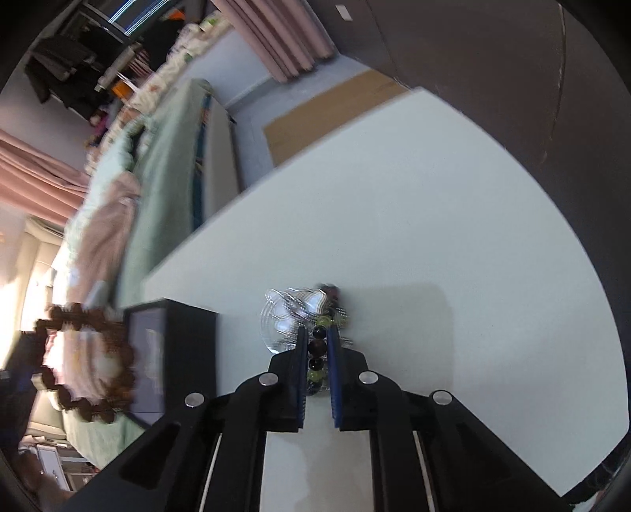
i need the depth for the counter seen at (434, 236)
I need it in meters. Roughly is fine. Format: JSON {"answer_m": 0.14}
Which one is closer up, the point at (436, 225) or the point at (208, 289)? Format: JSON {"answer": "point at (436, 225)"}
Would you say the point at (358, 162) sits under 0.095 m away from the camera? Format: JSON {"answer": false}
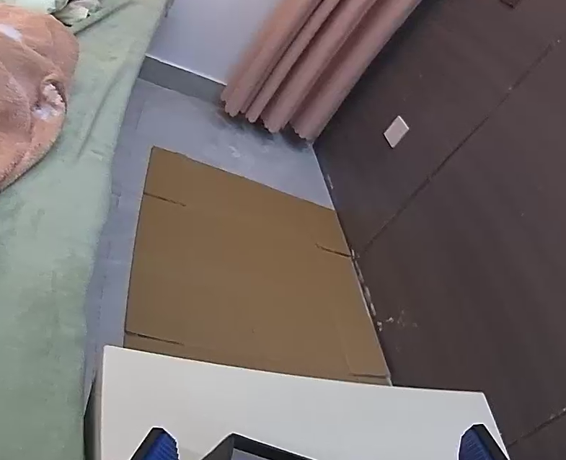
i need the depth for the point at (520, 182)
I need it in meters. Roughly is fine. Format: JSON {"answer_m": 0.95}
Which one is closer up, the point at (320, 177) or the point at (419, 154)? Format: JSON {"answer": "point at (419, 154)"}
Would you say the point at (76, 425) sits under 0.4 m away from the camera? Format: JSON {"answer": true}
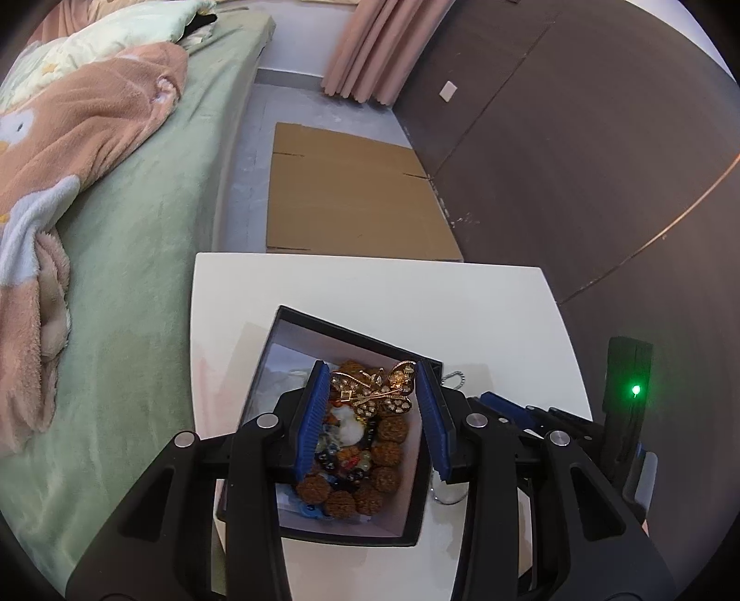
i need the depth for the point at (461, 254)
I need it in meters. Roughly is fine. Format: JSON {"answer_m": 1.04}
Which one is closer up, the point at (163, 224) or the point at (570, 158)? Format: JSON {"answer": "point at (163, 224)"}
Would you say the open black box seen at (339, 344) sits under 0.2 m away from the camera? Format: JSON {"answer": true}
